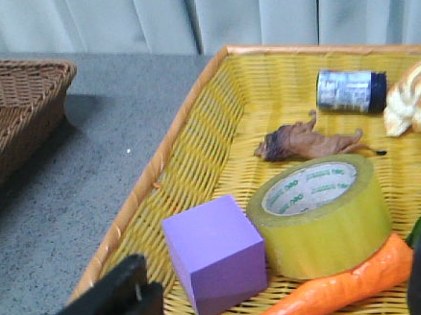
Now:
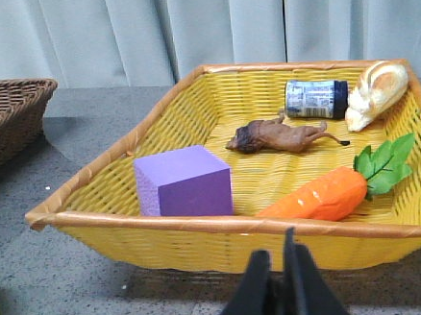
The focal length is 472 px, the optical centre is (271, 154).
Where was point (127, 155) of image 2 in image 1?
[153, 188]
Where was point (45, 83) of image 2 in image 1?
[64, 67]
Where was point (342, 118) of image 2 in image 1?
[379, 115]
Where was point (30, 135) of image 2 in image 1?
[52, 124]
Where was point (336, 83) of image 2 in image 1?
[374, 75]
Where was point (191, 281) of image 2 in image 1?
out of view
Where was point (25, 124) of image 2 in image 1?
[47, 117]
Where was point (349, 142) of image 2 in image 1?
[386, 152]
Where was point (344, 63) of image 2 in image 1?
[383, 48]
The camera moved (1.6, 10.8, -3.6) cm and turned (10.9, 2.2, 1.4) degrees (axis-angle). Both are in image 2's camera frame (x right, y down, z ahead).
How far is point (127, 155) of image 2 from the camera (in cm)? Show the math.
In image 1: (153, 188)
Lens distortion: small
Without the rotation = (153, 188) rotated by (-10.9, -2.2, -1.4) degrees = (131, 285)
Shift in y = 285 - 155 = 130 px
Pixels from centre = 285 - 154 = 131 px
Depth = (focal length × move down - pixels from centre × move ahead) / shift = (472 × 10.8 - 131 × (-3.6)) / 130 = (5097.6 - (-471.6)) / 130 = 5569.2 / 130 = 42.8 cm
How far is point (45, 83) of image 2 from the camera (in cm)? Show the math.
In image 1: (64, 67)
Lens distortion: small
Without the rotation = (64, 67) rotated by (-10.9, -2.2, -1.4) degrees = (44, 162)
Shift in y = 162 - 83 = 79 px
Pixels from centre = 162 - 154 = 8 px
Depth = (focal length × move down - pixels from centre × move ahead) / shift = (472 × 10.8 - 8 × (-3.6)) / 79 = (5097.6 - (-28.8)) / 79 = 5126.4 / 79 = 64.9 cm
